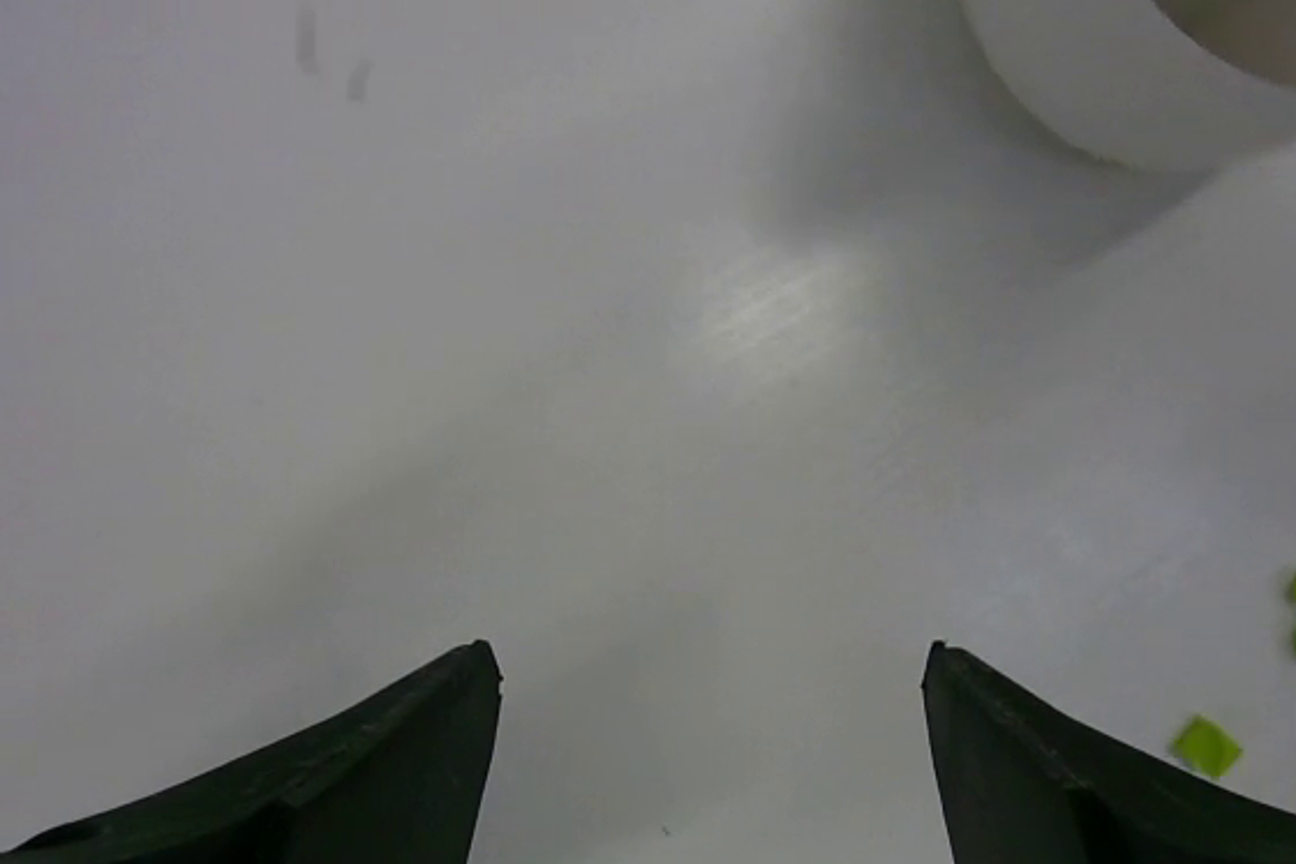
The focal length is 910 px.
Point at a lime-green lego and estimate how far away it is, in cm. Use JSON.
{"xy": [1204, 745], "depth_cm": 33.5}
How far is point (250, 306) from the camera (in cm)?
27.4
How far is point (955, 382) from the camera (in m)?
0.304
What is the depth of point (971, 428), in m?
0.307
